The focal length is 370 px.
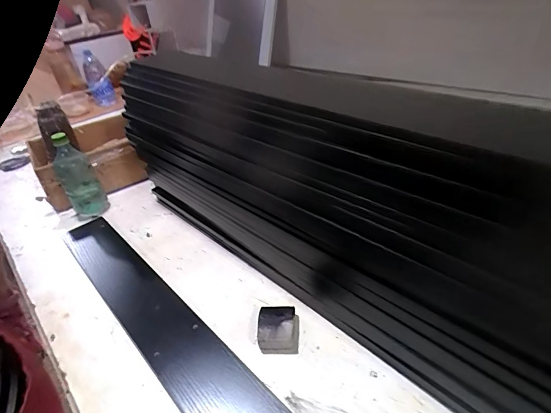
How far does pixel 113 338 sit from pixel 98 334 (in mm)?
29

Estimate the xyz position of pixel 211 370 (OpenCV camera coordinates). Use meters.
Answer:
(-0.091, 0.231, 0.518)

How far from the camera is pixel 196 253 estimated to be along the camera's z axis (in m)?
0.764

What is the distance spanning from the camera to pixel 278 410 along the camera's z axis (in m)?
0.463

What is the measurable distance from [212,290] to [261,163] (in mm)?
276

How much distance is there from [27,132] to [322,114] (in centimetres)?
160.6

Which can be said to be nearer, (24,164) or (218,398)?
(218,398)

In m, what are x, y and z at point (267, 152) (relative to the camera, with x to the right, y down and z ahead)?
(-0.010, -0.073, 0.496)

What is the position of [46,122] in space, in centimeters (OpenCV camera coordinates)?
(-56.4, -20.6, 90.8)

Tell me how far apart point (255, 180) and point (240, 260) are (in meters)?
0.242

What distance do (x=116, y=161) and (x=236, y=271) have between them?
54.2 centimetres

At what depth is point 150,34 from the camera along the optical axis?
1724 mm

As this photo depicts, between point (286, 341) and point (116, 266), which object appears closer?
point (286, 341)

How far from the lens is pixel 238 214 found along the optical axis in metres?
0.642

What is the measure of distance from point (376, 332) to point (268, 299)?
19.9cm

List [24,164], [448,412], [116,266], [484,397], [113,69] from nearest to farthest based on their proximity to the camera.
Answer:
1. [484,397]
2. [448,412]
3. [116,266]
4. [24,164]
5. [113,69]

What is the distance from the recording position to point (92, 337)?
0.607m

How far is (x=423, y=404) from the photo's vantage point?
463mm

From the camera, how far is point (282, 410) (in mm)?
465

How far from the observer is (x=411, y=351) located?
0.458 m

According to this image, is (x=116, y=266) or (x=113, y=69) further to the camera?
(x=113, y=69)

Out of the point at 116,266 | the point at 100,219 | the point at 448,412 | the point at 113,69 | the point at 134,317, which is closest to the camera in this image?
the point at 448,412

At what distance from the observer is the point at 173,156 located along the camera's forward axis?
70.8 centimetres
